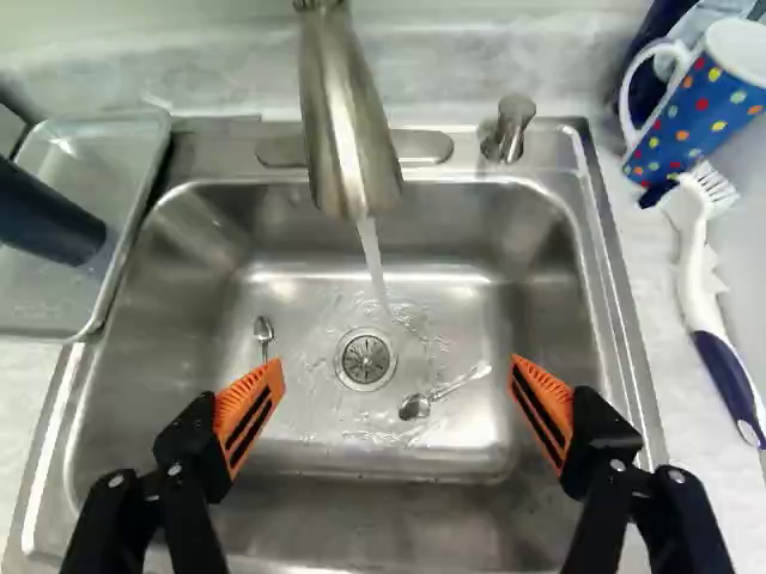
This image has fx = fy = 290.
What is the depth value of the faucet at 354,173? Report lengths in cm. It's 14.0 cm away.
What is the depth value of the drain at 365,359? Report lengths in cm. It's 51.1 cm away.
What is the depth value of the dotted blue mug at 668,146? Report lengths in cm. It's 29.0 cm away.
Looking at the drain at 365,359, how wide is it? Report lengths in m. Around 0.107 m, I'd say.
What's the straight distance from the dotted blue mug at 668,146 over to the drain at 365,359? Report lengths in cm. Somewhere around 48.2 cm.
